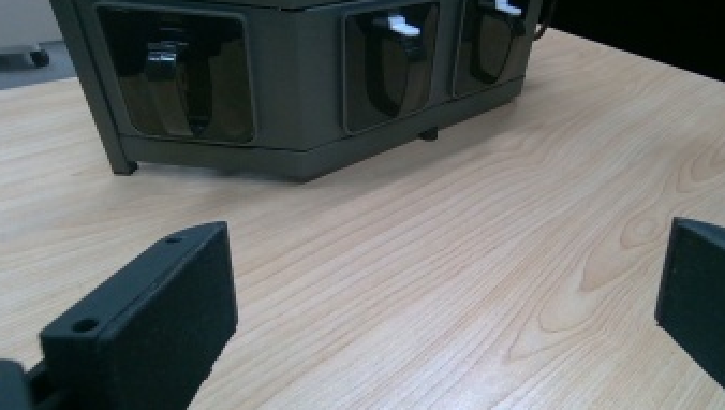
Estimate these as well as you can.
1. Okay, the surface at (x=704, y=93) versus the surface at (x=447, y=224): which one's closer to the camera?
the surface at (x=447, y=224)
2. If I'm looking through this camera, how far away is the surface at (x=618, y=277)?
about 0.316 m
3. Need depth of the surface at (x=144, y=174) from the camera.
about 0.392 m
4. Taking 0.89 m as the threshold, is the surface at (x=185, y=140) beyond it from the camera?
no
5. Give me the direct distance from the surface at (x=329, y=265) to the surface at (x=704, y=93).
about 0.614 m
